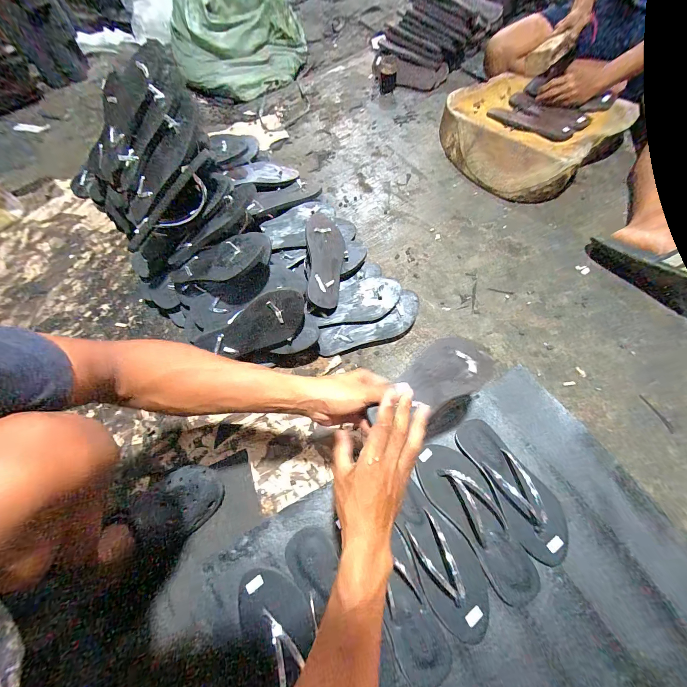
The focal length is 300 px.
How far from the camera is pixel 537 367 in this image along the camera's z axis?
62.4 centimetres

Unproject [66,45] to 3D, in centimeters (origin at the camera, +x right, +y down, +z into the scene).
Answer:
(-108.8, -117.3, 116.5)

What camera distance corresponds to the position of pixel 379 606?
0.927 feet

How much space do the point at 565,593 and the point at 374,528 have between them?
38.4cm

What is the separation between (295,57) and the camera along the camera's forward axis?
4.094ft

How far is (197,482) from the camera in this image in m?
0.525

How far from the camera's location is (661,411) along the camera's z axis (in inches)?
22.49

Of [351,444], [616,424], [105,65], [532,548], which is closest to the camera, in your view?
[351,444]

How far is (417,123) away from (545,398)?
98.7cm

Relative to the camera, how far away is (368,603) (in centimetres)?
27.5

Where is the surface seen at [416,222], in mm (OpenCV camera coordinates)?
(203, -337, 829)

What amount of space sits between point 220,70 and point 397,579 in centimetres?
172.1

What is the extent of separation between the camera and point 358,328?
65.6 centimetres

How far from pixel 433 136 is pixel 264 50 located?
0.839 meters

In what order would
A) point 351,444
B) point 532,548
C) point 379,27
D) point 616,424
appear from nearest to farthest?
point 351,444 < point 532,548 < point 616,424 < point 379,27

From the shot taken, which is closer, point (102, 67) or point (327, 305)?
point (327, 305)

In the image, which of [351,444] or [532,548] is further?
[532,548]

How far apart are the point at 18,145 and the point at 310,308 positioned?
4.554 feet

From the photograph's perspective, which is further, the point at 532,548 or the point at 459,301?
the point at 459,301

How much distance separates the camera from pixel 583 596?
17.63 inches

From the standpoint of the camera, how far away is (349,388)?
375 millimetres

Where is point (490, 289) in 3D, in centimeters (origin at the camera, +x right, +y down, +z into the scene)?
(35.6, -13.2, 71.8)

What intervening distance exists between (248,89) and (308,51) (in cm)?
37.4
